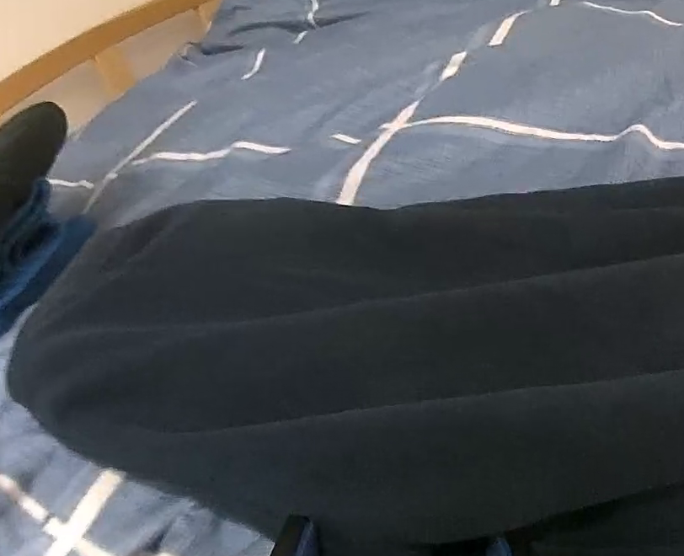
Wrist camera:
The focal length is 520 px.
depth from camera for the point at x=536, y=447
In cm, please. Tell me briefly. 10.2 cm or so.
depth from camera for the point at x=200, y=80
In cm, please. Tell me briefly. 65.0 cm or so.
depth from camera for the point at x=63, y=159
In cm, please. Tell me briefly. 66.0 cm or so.
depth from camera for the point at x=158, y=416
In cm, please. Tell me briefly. 16.3 cm or so.
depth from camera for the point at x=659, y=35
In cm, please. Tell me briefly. 33.2 cm or so.
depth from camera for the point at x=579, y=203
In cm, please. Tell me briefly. 18.9 cm or so.
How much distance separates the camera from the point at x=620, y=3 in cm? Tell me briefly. It's roughly 44.5 cm from the lens.
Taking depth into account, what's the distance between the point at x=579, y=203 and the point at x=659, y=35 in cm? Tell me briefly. It comes to 27.4 cm.
